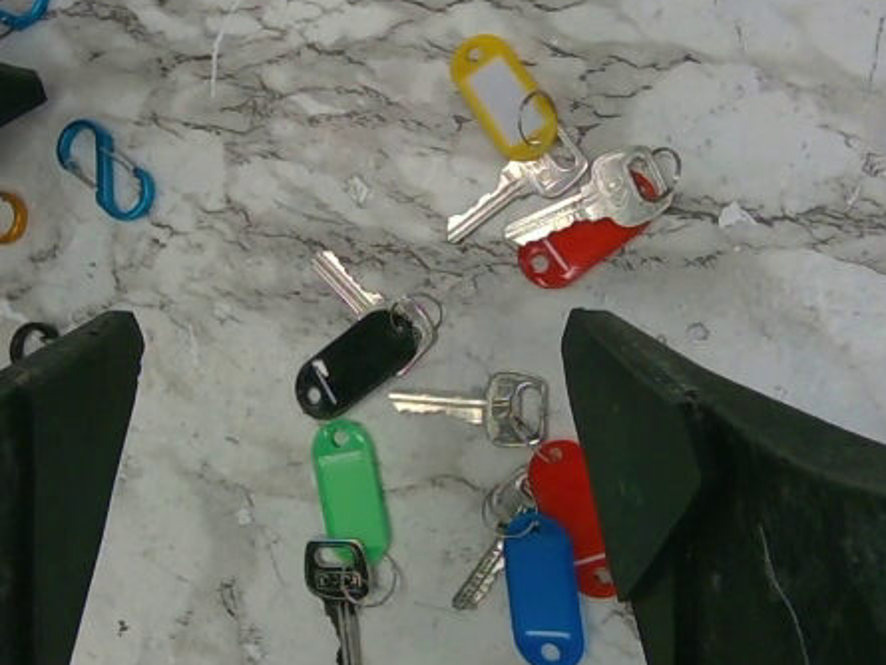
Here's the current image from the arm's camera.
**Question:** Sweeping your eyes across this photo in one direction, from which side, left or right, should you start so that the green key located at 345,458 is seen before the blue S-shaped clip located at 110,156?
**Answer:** Right.

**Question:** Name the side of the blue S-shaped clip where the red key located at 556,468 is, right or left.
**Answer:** Right.

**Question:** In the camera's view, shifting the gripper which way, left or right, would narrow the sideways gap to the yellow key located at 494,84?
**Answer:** Right.

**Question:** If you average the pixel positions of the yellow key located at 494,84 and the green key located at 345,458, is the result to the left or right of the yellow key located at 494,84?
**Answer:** Left.

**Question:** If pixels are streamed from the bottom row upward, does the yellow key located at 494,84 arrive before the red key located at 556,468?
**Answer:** No.

